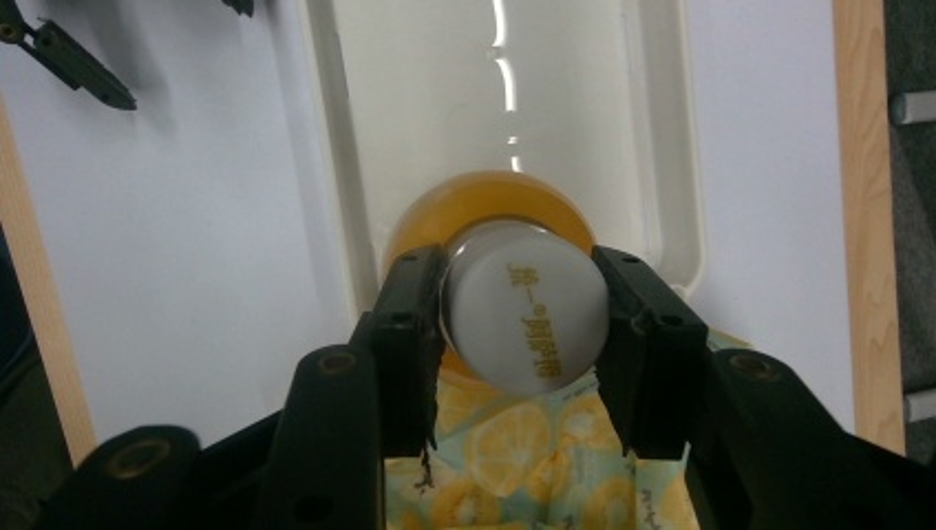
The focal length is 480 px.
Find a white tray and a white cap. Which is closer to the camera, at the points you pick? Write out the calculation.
White tray: pixel (535, 87), depth ≈ 28.6 cm
White cap: pixel (524, 292), depth ≈ 8.8 cm
Depths: 8.8 < 28.6
Answer: white cap
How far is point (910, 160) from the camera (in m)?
1.106
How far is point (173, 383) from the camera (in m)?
0.259
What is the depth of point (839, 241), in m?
0.348
